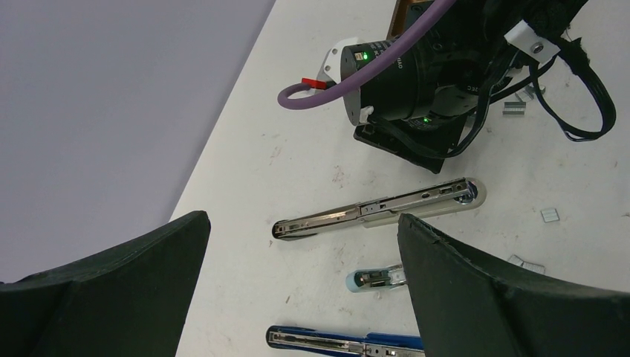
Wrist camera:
**Question:** Which of these two is further from the camera: point [546, 149], point [374, 160]?
A) point [546, 149]
B) point [374, 160]
**Answer:** B

**Question:** Is the distance from the camera to point [406, 146] smaller than the distance from the camera to point [88, 335]?
A) No
B) Yes
**Answer:** A

**Question:** Tell me the distance from the viewpoint to point [427, 141].
A) 19.2 inches
B) 12.4 inches
C) 8.0 inches
**Answer:** B

**Question:** Is point [302, 174] less than 10 inches out from the lens?
A) No
B) Yes
**Answer:** A

**Question:** I'm wondering how far point [546, 149] is from point [374, 160].
A) 4.2 inches
B) 7.9 inches
**Answer:** B

